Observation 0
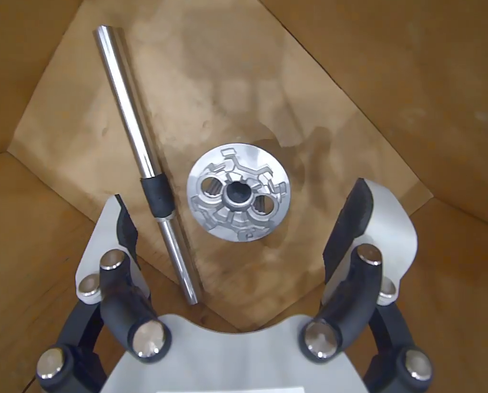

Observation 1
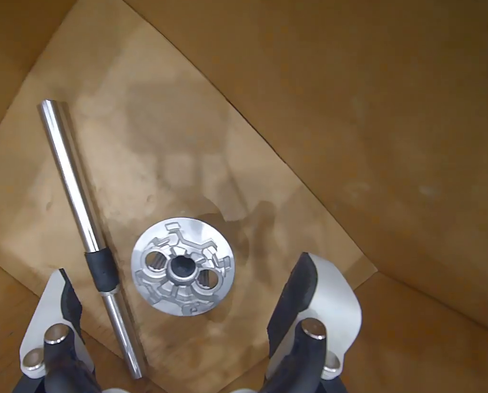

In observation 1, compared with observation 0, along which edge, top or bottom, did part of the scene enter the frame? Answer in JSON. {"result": "top"}
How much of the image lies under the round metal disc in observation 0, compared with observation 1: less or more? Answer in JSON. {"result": "more"}
